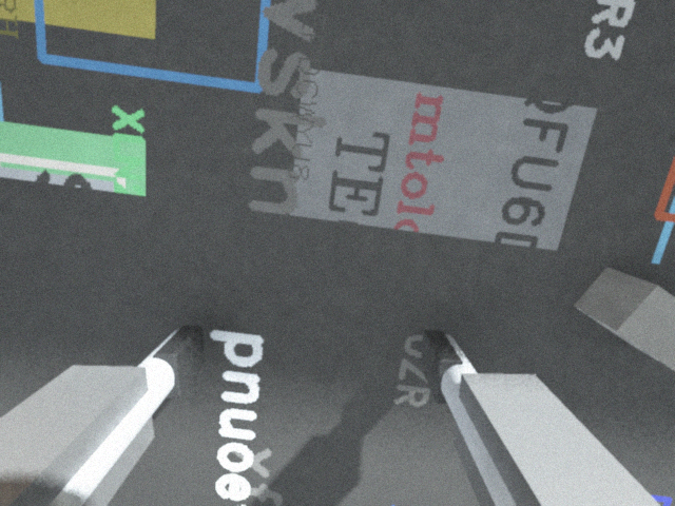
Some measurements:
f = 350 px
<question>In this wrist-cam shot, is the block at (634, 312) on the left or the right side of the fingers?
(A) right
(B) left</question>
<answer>A</answer>
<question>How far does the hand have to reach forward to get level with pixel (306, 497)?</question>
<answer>0.8 cm</answer>
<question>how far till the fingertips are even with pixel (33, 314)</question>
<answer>0.9 cm</answer>
